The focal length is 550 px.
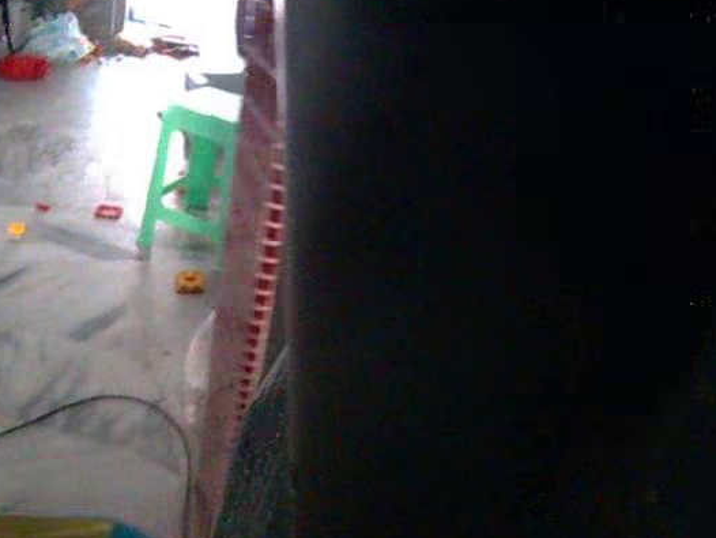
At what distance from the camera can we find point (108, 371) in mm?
1091

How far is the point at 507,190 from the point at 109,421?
1091 millimetres

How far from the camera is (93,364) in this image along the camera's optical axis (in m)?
1.095

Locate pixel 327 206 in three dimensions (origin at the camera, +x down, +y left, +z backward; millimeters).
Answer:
(-6, 3, -51)

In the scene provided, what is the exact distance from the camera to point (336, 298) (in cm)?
5.4

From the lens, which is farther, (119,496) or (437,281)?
(119,496)

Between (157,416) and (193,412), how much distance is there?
0.248ft

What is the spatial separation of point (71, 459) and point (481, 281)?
104.7 cm

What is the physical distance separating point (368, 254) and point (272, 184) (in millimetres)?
425

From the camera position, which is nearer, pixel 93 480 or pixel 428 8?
pixel 428 8

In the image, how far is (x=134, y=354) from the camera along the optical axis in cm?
114.1

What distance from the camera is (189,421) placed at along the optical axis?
1.017 m

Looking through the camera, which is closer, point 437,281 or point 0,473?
point 437,281

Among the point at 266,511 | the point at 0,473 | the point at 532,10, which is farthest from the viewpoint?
the point at 0,473

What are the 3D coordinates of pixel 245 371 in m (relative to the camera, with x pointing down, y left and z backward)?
(0.105, 0.116, -0.568)

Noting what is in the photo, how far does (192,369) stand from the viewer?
1044 millimetres

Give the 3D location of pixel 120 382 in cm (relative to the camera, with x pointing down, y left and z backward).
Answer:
(22.3, 46.9, -107.5)

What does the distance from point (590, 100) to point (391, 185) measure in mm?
19

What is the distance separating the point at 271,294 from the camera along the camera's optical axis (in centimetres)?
49.6

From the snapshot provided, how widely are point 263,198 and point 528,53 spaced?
44.8 centimetres

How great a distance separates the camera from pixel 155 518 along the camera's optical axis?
0.870 meters

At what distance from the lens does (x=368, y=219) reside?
5.1 cm

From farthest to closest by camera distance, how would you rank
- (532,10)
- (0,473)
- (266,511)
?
(0,473) → (266,511) → (532,10)
